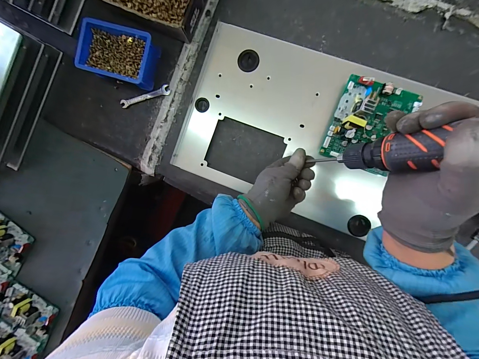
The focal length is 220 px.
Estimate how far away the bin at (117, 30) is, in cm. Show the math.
Edge pixels: (77, 43), (157, 63)
True size across the line of sight ≈ 17.3 cm
Apparent size = √((157 − 77)² + (63 − 43)²) = 82 px
Distance from the camera = focal length × true size ÷ apparent size = 220 × 17.3 ÷ 82 = 46.4 cm
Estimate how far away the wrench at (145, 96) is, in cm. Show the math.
Edge pixels: (120, 104), (169, 88)
True size across the line of sight ≈ 11.5 cm
Apparent size = √((169 − 120)² + (104 − 88)²) = 52 px
Distance from the camera = focal length × true size ÷ apparent size = 220 × 11.5 ÷ 52 = 48.7 cm
